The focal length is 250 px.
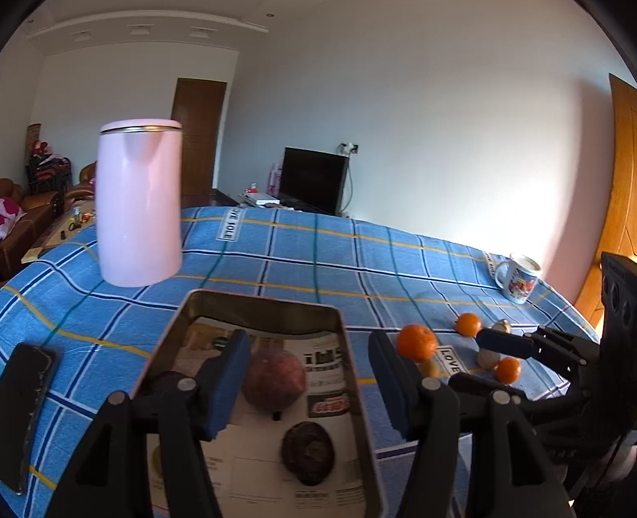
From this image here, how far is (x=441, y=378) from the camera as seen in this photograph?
23.1 centimetres

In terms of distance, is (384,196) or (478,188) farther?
(384,196)

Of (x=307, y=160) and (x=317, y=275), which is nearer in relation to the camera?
(x=317, y=275)

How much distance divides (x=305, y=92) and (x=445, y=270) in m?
2.293

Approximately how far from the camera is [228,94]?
3.505 meters

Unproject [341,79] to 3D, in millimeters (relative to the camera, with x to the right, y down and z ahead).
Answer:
(203, -1481, 1697)

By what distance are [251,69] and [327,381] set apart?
4.039 meters

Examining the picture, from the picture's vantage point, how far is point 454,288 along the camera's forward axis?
18.05 inches

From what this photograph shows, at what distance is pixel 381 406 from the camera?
0.192 m

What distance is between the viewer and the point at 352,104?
168.0cm

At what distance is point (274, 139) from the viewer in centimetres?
256.1

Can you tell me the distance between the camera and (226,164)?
12.135ft

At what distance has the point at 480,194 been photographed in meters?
1.118

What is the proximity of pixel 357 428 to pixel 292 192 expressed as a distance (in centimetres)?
210.0

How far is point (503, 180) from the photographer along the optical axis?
0.995 meters

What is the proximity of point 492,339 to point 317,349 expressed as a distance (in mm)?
163

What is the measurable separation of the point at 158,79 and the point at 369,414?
456.9cm

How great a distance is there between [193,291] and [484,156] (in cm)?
142.6

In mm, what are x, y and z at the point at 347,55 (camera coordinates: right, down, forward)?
(261, -1699, 1588)

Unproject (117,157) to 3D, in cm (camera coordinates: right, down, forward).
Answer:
(-23.0, -12.2, 20.6)

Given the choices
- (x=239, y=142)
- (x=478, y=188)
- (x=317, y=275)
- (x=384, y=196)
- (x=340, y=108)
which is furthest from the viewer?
(x=239, y=142)

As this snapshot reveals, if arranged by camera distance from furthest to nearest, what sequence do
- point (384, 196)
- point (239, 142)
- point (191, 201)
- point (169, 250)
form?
point (191, 201) → point (239, 142) → point (384, 196) → point (169, 250)
